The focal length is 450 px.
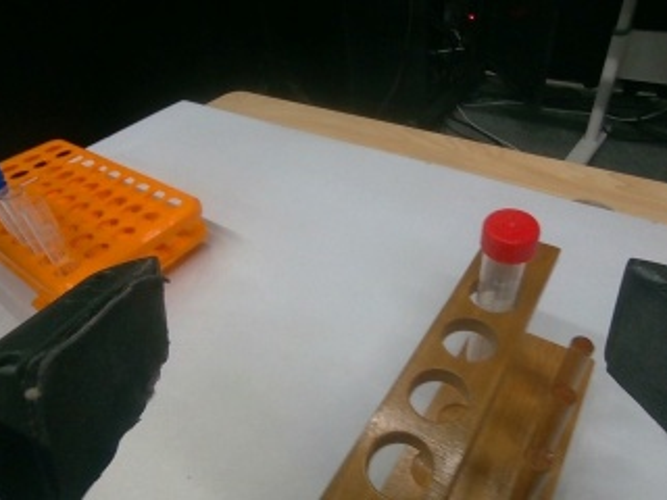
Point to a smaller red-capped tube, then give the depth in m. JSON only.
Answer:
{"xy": [505, 259], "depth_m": 0.168}

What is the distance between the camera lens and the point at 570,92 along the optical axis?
1958mm

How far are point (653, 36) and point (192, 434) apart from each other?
169.2cm

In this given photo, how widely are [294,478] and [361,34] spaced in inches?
60.25

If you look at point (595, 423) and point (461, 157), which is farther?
point (461, 157)

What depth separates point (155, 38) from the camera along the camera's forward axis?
4.029 feet

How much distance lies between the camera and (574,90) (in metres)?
1.96

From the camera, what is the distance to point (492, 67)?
6.467 ft

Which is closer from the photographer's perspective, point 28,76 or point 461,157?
point 461,157

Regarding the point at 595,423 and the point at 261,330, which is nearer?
the point at 595,423

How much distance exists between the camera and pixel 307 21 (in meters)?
1.55

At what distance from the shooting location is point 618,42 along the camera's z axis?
54.03 inches

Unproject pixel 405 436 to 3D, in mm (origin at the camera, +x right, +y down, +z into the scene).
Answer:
(26, 66, 161)

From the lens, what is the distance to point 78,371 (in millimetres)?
61

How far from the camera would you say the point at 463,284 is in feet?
0.69

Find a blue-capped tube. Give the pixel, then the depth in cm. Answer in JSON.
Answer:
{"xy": [11, 209], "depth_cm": 29.4}

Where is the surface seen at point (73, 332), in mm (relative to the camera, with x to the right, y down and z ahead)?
(-35, 11, 62)

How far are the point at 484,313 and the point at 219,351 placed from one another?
0.18 meters

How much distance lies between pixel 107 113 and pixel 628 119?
176.9 centimetres
